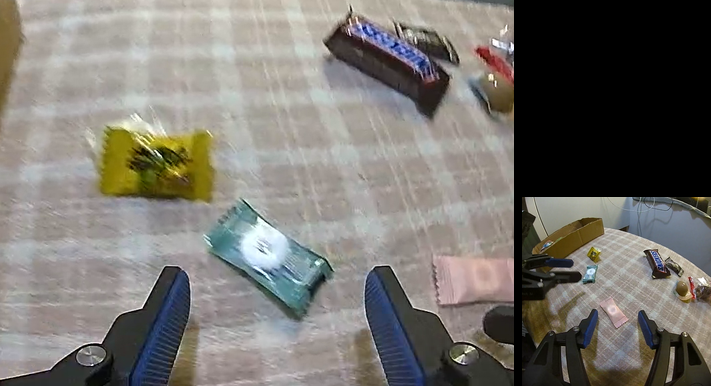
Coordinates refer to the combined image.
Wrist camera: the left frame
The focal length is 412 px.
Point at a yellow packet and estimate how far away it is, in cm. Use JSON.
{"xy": [158, 163], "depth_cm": 16.1}
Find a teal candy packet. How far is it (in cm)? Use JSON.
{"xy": [265, 255], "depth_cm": 15.2}
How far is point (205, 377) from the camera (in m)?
0.12
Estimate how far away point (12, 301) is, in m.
0.13
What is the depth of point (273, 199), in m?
0.17
